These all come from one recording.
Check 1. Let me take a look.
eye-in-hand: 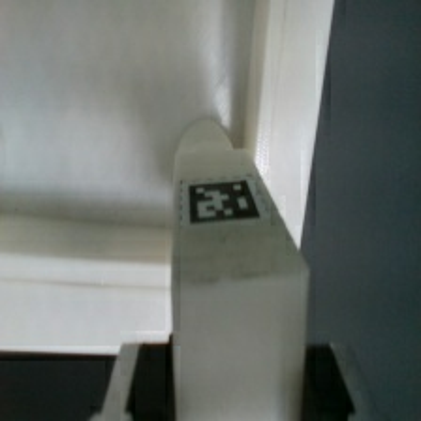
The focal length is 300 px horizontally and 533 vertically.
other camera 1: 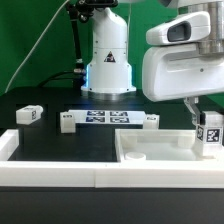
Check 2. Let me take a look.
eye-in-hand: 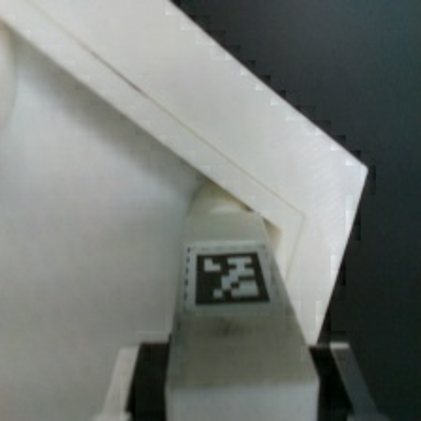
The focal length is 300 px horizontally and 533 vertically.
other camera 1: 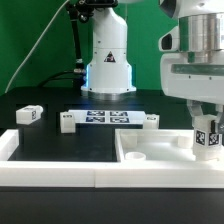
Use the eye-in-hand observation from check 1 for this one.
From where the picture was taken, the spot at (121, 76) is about 14.2 cm away.
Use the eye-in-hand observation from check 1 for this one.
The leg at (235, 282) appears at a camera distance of 6.0 cm.
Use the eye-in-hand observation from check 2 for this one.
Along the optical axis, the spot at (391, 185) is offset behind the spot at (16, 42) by 2.8 cm.
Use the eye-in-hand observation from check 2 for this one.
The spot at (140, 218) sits 14.3 cm from the camera.
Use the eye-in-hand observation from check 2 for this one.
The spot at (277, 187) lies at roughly 11.9 cm from the camera.
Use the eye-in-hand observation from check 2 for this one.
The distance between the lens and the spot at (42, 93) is 13.1 cm.
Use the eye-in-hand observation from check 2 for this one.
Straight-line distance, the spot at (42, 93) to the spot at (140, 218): 5.2 cm.
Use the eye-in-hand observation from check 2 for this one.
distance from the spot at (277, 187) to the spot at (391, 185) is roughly 7.6 cm
